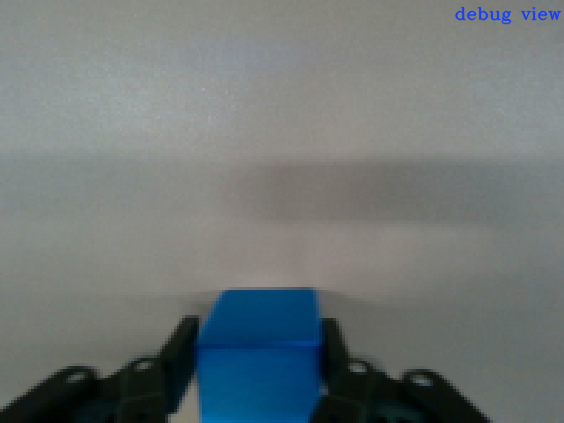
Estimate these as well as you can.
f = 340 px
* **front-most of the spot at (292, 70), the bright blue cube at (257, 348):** The bright blue cube at (257, 348).
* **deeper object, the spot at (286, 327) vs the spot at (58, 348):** The spot at (58, 348).
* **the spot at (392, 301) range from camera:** 168 millimeters.
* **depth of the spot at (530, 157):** 151 millimeters.
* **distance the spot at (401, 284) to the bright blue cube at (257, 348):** 80 millimeters.
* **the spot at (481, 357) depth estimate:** 172 millimeters.
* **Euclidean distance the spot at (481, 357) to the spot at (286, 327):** 110 millimeters.
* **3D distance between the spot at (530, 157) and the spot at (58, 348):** 254 millimeters.
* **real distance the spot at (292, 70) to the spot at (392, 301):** 119 millimeters.
